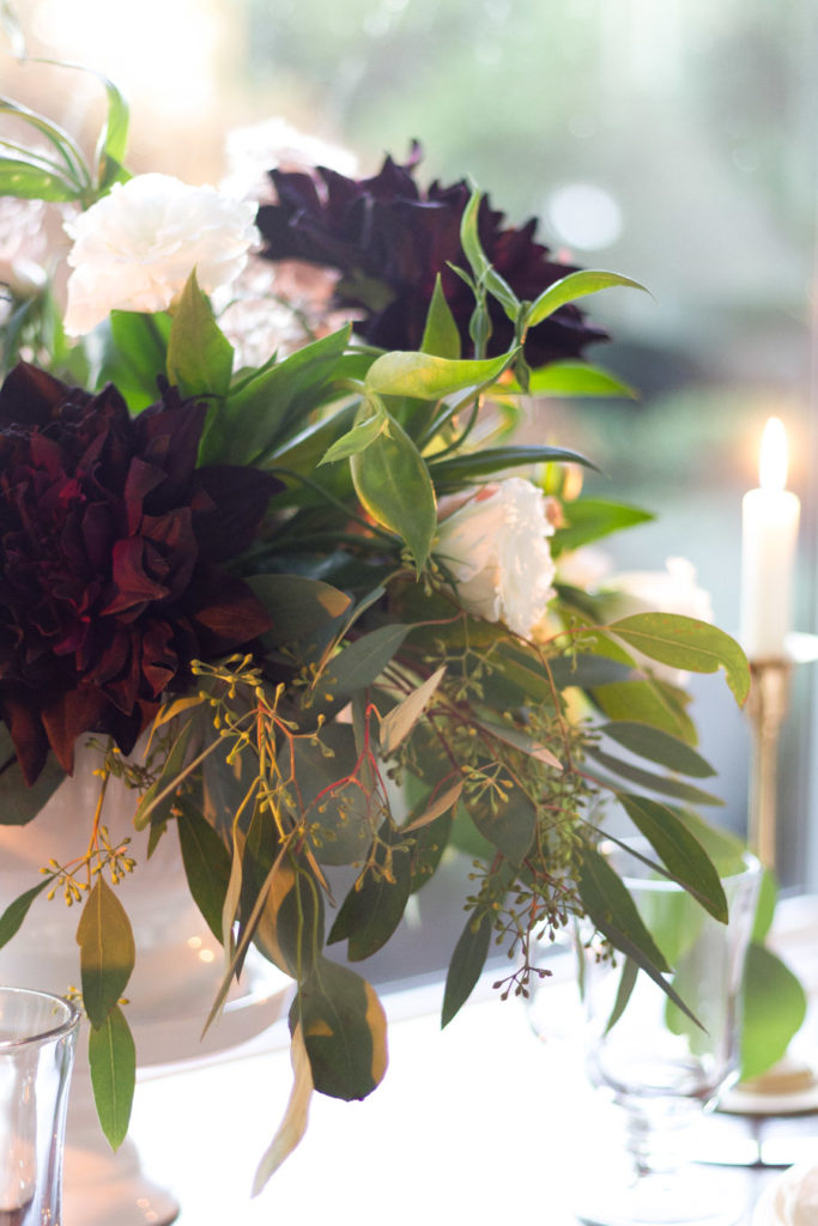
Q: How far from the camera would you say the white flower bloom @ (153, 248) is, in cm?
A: 62.7 centimetres
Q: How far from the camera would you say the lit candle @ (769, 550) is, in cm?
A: 90.3 centimetres
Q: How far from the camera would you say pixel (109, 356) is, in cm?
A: 67.9 centimetres
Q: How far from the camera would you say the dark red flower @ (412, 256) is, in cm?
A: 68.1 centimetres
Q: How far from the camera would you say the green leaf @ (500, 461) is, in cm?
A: 67.2 centimetres
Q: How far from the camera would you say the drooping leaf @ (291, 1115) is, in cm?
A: 54.1 centimetres
